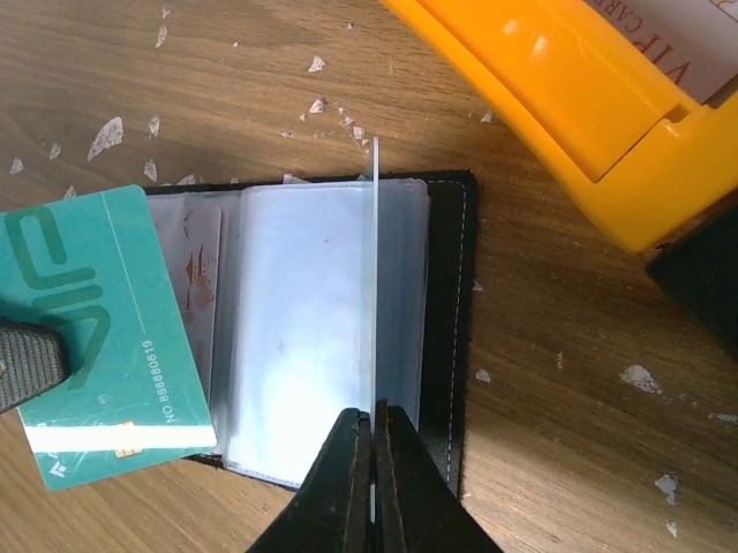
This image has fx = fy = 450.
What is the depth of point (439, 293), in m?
0.13
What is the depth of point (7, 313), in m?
0.13
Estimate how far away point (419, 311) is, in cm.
13.1
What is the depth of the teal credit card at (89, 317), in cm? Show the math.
True size ≈ 8.4 cm
Opposite edges: (60, 201), (129, 470)
Apparent size = √((129 - 60)² + (470 - 201)²) = 278 px
Distance from the camera = focal length · true size / apparent size = 450 · 8.4 / 278 = 13.6 cm
